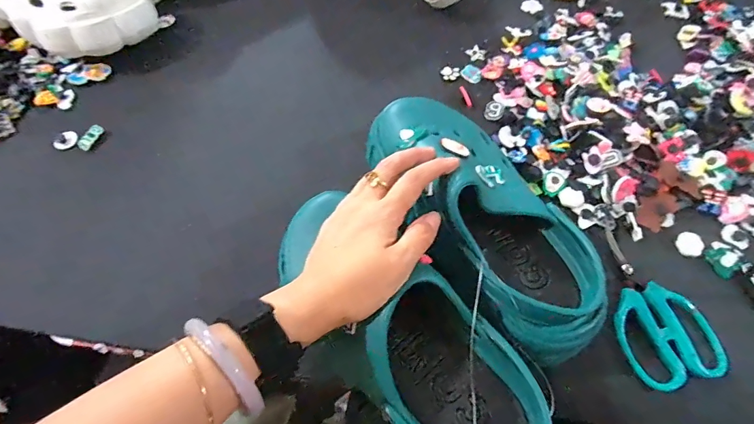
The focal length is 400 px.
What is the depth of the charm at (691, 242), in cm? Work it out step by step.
Edge pixels: (674, 244), (704, 244)
Physical span: about 2.9 cm
Span in the image = 704 - 674 = 30 px
Distance from the camera = focal length * physical span / span in the image = 400 * 2.9 / 30 = 38.7 cm
